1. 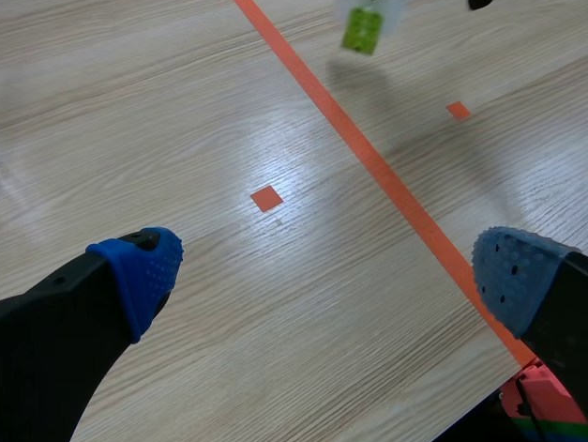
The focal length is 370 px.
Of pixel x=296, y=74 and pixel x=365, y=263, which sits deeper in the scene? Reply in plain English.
Pixel x=296, y=74 is further away.

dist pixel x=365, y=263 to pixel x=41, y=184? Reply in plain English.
About 26.4 cm, straight-line.

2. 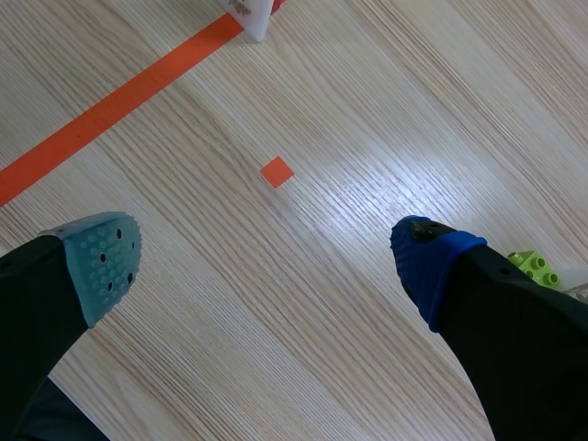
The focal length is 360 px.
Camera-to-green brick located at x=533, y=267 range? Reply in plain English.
Close to 29.5 cm.

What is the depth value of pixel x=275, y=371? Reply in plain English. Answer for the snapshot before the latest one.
Depth: 24.5 cm.

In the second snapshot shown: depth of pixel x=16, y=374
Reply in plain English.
Approximately 7.7 cm.

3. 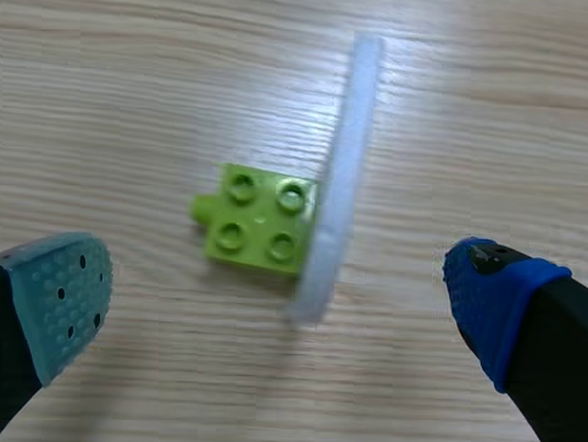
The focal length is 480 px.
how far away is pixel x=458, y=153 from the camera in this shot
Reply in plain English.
19.1 cm.

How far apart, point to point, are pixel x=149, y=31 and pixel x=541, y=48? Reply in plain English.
16.4 cm or so.

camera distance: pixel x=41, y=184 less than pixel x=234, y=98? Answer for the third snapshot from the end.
Yep

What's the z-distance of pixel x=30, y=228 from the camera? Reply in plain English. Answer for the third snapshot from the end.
Approximately 27.8 cm.

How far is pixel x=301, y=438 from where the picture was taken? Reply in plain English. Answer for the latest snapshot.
It's roughly 16.6 cm from the lens.

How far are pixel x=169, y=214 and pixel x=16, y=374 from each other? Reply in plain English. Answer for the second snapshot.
Approximately 19.5 cm.

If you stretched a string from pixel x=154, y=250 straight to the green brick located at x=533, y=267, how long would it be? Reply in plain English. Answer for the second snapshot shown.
Looks like 30.1 cm.

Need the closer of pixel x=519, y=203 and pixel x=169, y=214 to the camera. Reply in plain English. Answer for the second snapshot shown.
Pixel x=169, y=214 is closest.

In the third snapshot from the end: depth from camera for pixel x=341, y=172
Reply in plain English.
That's 31.3 cm.

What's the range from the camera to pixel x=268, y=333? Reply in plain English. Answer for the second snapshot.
That's 26.6 cm.

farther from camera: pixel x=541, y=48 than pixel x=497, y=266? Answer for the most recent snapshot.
Yep

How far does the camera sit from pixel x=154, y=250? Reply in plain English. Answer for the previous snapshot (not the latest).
Looks like 25.9 cm.

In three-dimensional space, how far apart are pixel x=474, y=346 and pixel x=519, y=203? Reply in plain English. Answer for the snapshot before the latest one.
It's about 29.4 cm.

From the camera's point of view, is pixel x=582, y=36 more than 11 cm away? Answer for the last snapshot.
Yep

